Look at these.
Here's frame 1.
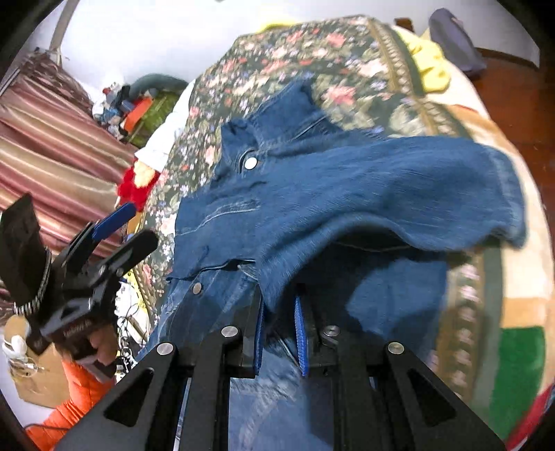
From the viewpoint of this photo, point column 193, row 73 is 127.7 centimetres away.
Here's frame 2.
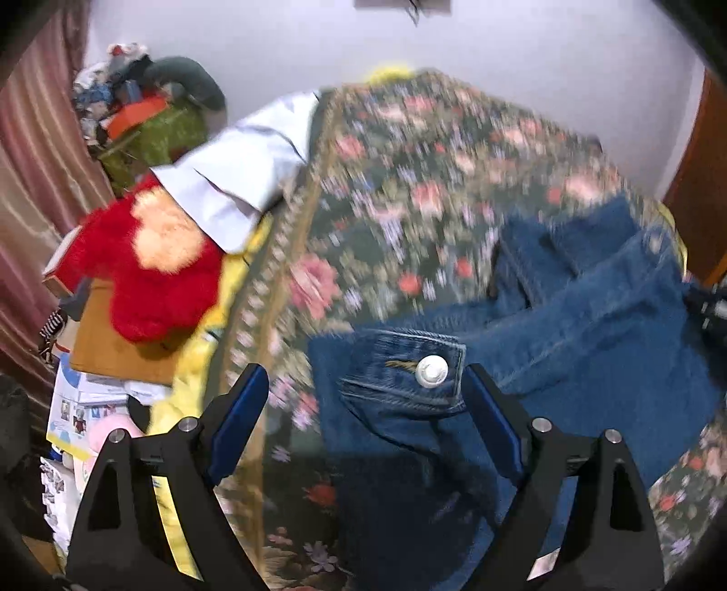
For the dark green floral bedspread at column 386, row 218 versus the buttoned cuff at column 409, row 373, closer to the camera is the buttoned cuff.
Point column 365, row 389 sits 16.7 centimetres from the camera.
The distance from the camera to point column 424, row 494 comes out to 13.9 centimetres.
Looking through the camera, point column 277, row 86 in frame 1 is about 32.0 centimetres away.
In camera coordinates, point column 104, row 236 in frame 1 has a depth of 17.1 centimetres.
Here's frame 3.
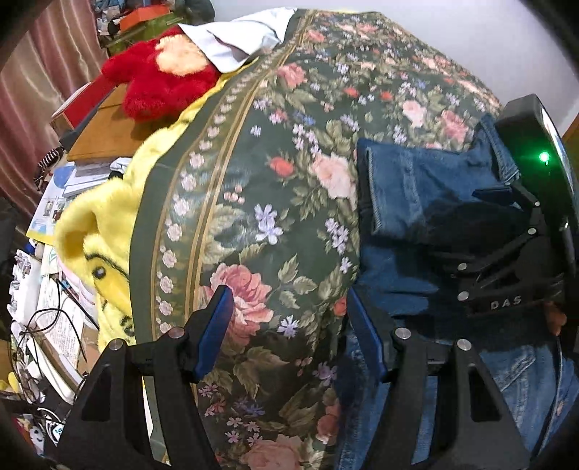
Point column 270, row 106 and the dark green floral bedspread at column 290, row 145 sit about 5.4 centimetres from each other.
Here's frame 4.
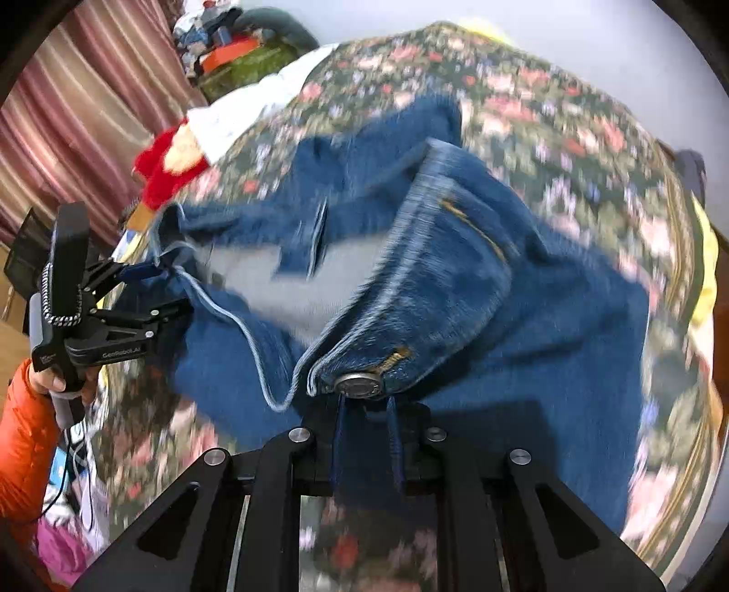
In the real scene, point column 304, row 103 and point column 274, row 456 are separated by 54.8 centimetres, point to point.
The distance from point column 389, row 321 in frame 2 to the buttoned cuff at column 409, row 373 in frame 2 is 8.5 centimetres.
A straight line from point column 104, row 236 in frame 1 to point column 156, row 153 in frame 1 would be 67.6 centimetres long.
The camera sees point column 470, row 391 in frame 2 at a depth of 9.7 centimetres.
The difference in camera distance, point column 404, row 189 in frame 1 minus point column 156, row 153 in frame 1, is -57.0 centimetres.
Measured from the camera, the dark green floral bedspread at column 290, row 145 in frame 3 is 18.9 centimetres away.
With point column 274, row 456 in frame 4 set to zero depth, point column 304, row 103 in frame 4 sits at 34.3 centimetres.
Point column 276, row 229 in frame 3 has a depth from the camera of 16.0 centimetres.
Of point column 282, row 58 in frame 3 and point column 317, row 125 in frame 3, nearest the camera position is point column 317, row 125 in frame 3.
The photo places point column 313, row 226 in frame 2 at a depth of 30.4 centimetres.
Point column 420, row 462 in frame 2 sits 15.0 centimetres from the camera.
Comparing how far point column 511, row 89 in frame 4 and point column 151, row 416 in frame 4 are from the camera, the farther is point column 511, row 89 in frame 4.
